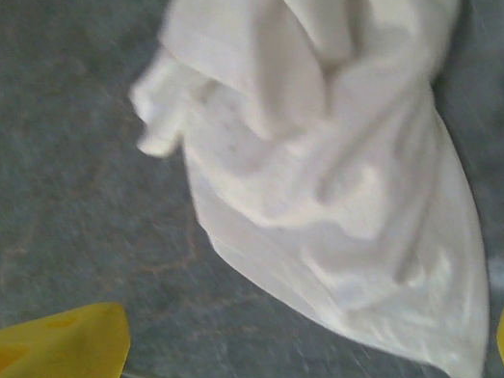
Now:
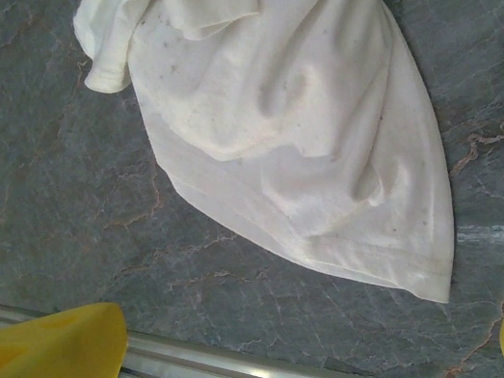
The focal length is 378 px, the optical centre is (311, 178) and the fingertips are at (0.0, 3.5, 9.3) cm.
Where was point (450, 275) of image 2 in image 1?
[484, 359]
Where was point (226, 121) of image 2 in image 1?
[277, 198]
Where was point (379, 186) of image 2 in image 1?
[420, 272]
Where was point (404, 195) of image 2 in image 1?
[443, 281]
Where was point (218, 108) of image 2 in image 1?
[271, 187]
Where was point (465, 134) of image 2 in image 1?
out of view
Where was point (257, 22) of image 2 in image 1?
[322, 124]
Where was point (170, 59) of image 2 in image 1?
[228, 139]
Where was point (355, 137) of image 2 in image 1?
[401, 227]
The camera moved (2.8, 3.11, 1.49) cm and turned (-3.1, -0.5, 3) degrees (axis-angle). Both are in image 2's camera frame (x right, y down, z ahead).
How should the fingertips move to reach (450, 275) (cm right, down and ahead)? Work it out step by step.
In image 1: (484, 359)
Lens distortion: small
With the camera's turn undone = (484, 359) rotated by (3.1, 0.5, -3) degrees = (492, 326)
Disparity in y = 326 - 275 = 51 px
Pixels from centre = 326 - 178 = 148 px
Depth = (focal length * move down - pixels from centre * move ahead) / disparity = (378 * 3.11 - 148 * 1.49) / 51 = (1175.58 - 220.52) / 51 = 955.06 / 51 = 18.7 cm
Right of the camera = (x - centre x) * depth / focal length = (450 - 311) * 18.7 / 378 = 6.9 cm
Down from the camera = (y - centre y) * depth / focal length = (275 - 178) * 18.7 / 378 = 4.8 cm
Offset = (right, down, depth) - fingertips = (6.9, 4.8, 18.7) - (0.0, 3.5, 9.3) = (6.9, 1.3, 9.4) cm
Is that point where the fingertips would close? no
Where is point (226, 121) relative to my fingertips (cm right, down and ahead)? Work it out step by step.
In image 1: (277, 198)
Lens distortion: small
With the camera's turn undone = (277, 198) rotated by (3.1, 0.5, -3) degrees = (281, 179)
Disparity in y = 179 - 121 = 58 px
Pixels from centre = 179 - 178 = 1 px
Depth = (focal length * move down - pixels from centre * move ahead) / disparity = (378 * 3.11 - 1 * 1.49) / 58 = (1175.58 - 1.49) / 58 = 1174.09 / 58 = 20.2 cm
Right of the camera = (x - centre x) * depth / focal length = (226 - 311) * 20.2 / 378 = -4.5 cm
Down from the camera = (y - centre y) * depth / focal length = (121 - 178) * 20.2 / 378 = -3.0 cm
Offset = (right, down, depth) - fingertips = (-4.5, -3.0, 20.2) - (0.0, 3.5, 9.3) = (-4.5, -6.5, 10.9) cm
Is that point where the fingertips would close? no
